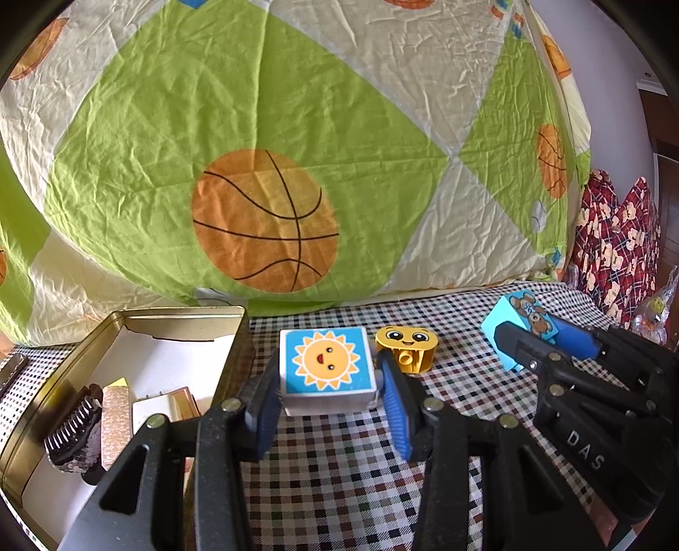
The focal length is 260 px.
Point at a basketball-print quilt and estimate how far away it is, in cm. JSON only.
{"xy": [284, 155], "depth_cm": 22.9}
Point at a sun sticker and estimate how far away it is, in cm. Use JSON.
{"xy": [326, 360], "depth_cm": 10.1}
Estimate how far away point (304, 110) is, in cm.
21.5
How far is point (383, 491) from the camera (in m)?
0.129
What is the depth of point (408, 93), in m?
0.232
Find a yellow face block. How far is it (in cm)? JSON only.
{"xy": [413, 345], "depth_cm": 22.9}
